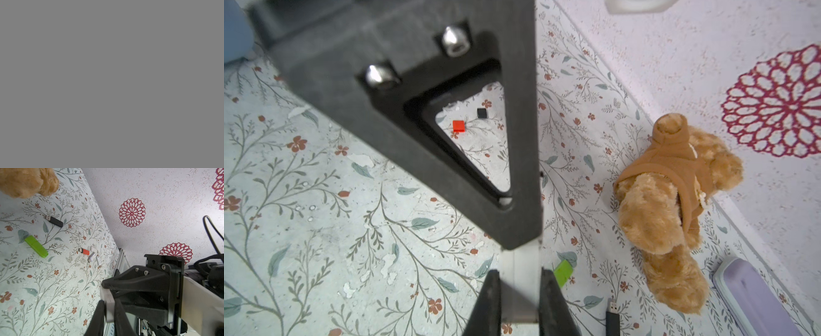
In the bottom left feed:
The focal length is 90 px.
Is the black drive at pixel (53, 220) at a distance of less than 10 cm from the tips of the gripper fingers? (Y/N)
N
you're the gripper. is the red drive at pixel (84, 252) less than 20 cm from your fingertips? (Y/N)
N
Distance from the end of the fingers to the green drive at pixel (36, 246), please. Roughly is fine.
about 23 cm
